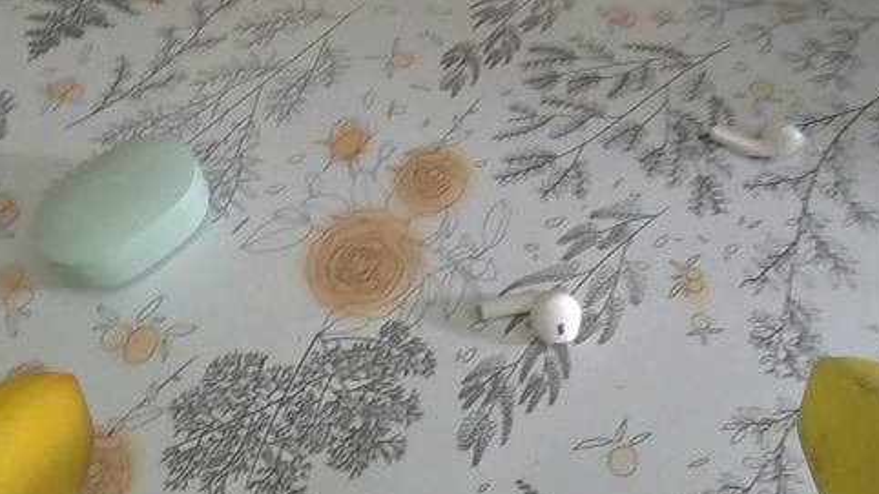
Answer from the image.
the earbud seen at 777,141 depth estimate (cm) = 26.2
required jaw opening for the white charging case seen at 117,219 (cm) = 5.7
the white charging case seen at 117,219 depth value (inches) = 9.3
